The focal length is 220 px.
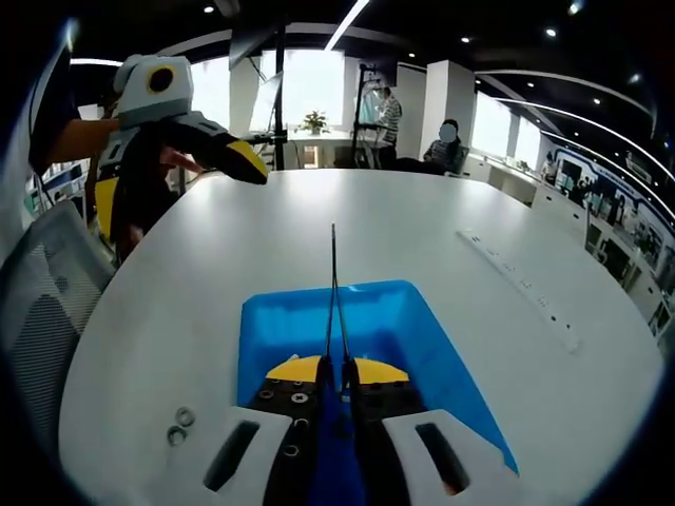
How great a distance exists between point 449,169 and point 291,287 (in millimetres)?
2267

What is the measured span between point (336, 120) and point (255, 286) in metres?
3.888

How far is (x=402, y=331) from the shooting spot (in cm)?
16.6

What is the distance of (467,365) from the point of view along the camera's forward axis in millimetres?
155

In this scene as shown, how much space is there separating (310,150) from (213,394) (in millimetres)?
3456

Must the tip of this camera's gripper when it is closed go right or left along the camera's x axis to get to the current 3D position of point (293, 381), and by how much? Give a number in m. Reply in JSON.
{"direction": "left", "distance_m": 0.022}

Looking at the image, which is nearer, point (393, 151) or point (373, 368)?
point (373, 368)

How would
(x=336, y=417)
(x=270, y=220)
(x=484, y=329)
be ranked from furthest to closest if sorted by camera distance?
(x=270, y=220), (x=484, y=329), (x=336, y=417)

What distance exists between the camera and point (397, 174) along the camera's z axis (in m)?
0.705

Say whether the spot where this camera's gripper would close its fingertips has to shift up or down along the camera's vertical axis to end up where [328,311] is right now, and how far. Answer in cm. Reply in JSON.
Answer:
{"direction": "up", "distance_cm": 2.4}

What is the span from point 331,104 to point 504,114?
398.2 cm

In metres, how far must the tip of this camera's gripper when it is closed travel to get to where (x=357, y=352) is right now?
0.043

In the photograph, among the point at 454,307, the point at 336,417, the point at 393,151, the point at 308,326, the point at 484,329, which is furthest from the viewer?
the point at 393,151

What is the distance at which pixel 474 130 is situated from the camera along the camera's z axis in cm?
331.9

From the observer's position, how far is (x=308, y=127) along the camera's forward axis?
8.907ft

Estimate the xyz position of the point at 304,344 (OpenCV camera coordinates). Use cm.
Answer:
(-2.8, 6.7, 16.5)

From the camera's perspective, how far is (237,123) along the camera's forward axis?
313.1cm

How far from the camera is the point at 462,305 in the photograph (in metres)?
0.216

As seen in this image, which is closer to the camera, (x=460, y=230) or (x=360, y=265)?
(x=360, y=265)

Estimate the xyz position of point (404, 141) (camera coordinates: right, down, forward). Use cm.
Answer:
(121.0, -218.6, 363.0)

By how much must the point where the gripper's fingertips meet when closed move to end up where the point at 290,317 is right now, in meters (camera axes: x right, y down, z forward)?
(-0.038, -0.020, 0.025)

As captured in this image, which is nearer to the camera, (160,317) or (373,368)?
(373,368)

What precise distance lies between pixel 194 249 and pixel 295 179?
0.372 metres

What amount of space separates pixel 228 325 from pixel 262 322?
2.47 inches

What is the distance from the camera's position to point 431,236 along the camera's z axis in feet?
1.130

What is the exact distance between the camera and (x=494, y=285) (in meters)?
0.246

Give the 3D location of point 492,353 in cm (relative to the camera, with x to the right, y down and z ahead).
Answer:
(14.5, 9.0, 16.2)
